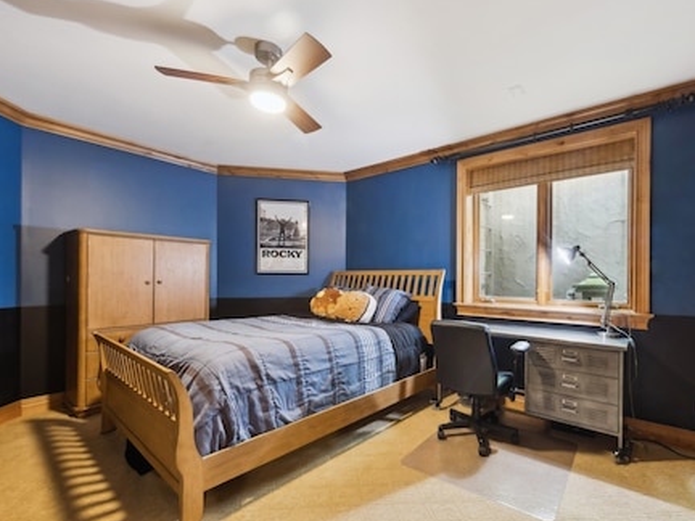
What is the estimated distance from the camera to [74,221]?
13.3ft

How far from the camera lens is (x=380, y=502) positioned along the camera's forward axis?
1942 millimetres

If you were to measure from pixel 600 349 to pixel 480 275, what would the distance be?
5.34 ft

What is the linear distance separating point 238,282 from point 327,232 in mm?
1312

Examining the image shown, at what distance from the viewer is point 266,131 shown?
3784 mm

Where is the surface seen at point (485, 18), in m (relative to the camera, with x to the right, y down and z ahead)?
(0.76, -1.30, 1.96)

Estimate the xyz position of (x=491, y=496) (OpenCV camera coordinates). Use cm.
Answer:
(84, 136, 191)

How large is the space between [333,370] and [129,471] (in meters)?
1.41

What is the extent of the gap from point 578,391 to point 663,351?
793mm

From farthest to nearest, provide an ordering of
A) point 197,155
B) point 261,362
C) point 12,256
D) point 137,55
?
point 197,155
point 12,256
point 137,55
point 261,362

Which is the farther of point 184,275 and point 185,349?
point 184,275

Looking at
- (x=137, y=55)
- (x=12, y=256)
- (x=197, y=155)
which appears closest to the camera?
(x=137, y=55)

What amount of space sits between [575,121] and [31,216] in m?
4.91

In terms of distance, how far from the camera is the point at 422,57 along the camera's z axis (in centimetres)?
236

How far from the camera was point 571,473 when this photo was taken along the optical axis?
6.72ft

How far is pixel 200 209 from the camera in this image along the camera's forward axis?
4876 mm

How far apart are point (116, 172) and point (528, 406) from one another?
460 centimetres

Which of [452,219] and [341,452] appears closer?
[341,452]

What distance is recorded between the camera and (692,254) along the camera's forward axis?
229cm

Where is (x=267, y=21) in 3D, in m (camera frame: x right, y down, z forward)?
(-0.40, -1.29, 2.17)

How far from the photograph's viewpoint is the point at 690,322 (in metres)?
2.27

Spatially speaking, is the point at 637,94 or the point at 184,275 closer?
the point at 637,94

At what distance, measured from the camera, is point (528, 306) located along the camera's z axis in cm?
318
